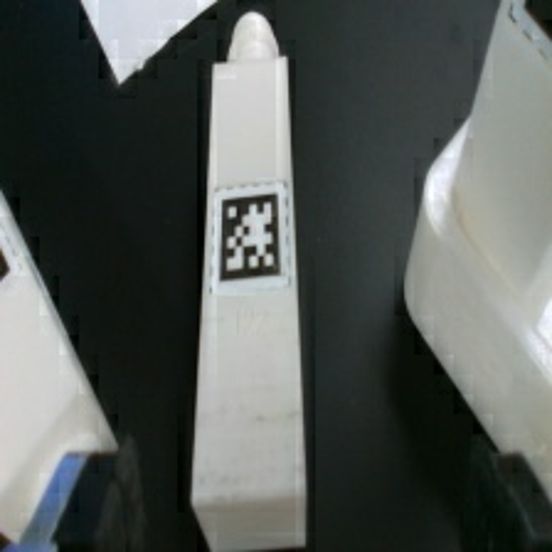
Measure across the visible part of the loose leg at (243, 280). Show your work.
Actual span ≈ 2.9 cm
Opposite edges: (202, 279), (295, 282)
Span in the image = √((295 - 202)² + (282 - 279)²) = 93 px
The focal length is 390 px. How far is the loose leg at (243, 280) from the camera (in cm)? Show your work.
Distance from the camera = focal length × actual span / span in the image = 390 × 2.9 / 93 = 12.2 cm
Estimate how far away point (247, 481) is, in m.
0.100
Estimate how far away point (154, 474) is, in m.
0.135
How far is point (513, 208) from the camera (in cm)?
11.1
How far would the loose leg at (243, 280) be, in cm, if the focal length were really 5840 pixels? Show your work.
Distance from the camera = focal length × actual span / span in the image = 5840 × 2.9 / 93 = 182.1 cm
